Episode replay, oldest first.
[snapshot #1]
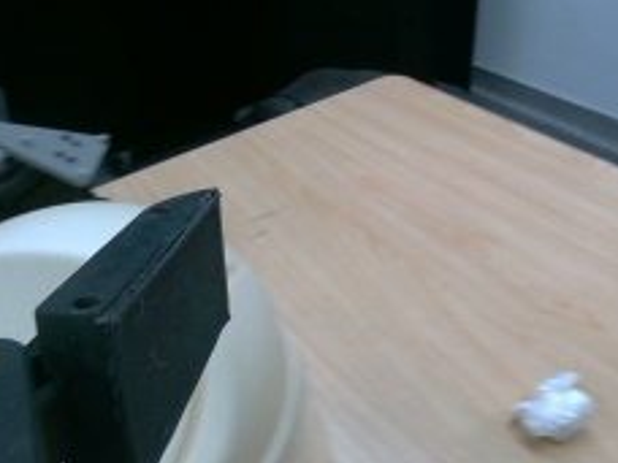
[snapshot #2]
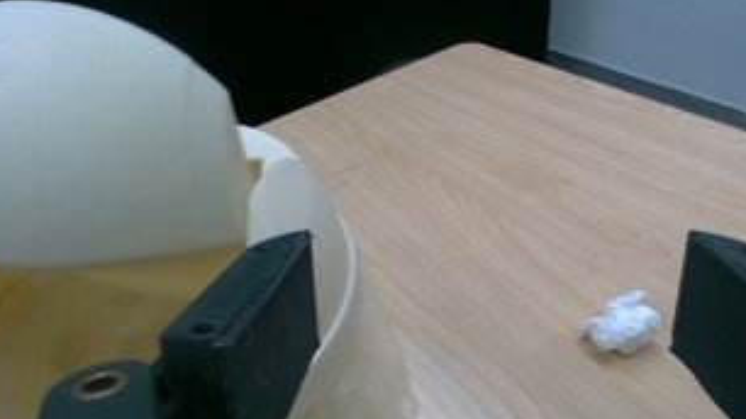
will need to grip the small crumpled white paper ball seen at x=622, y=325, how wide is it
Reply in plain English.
About 0.036 m, judging by the image.
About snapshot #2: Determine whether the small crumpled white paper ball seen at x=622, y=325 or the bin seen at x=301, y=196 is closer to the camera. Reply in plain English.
It's the bin.
